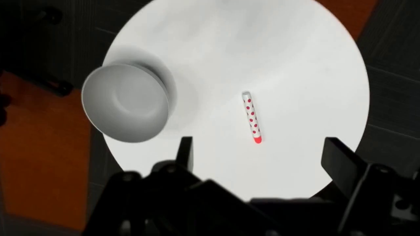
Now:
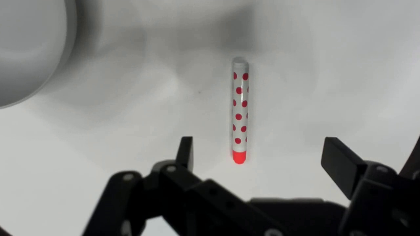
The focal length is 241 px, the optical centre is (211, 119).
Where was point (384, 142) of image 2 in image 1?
[345, 116]
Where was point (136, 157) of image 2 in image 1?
[204, 149]
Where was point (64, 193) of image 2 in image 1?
hidden
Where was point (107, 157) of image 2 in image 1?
hidden
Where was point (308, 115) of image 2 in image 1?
[291, 111]
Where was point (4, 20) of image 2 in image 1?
[138, 101]
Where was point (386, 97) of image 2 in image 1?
[336, 92]
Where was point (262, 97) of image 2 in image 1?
[262, 107]
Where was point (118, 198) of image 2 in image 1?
on the gripper
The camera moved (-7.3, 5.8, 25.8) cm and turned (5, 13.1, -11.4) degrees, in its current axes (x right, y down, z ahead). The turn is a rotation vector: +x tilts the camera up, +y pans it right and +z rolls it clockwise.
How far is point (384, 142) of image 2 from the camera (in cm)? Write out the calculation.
In image 1: (345, 116)
Lens distortion: small
With the camera's turn undone = (345, 116) rotated by (-5, -13.1, 11.4) degrees = (277, 156)
Shift in x = 277 - 384 = -107 px
Pixels from centre = 277 - 211 = 66 px
Depth = (focal length * move right - pixels from centre * move ahead) / shift = (241 * (-7.3) - 66 * 25.8) / (-107) = (-1759.3 - 1702.8) / (-107) = -3462.1 / (-107) = 32.4 cm
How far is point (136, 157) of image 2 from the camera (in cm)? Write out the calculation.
In image 1: (204, 149)
Lens distortion: small
With the camera's turn undone = (204, 149) rotated by (-5, -13.1, 11.4) degrees = (139, 164)
Shift in y = 164 - 157 = 7 px, too small to triangulate
Depth by eye: about 31.3 cm
